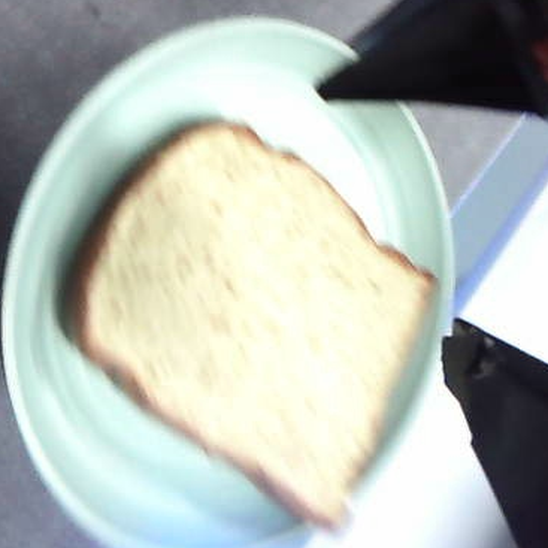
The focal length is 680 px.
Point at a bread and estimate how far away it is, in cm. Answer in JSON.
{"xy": [241, 302], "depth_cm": 22.3}
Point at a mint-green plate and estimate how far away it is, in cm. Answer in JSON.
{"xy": [144, 490], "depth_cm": 22.3}
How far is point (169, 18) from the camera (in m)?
0.416
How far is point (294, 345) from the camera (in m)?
0.227
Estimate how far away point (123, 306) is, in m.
0.209
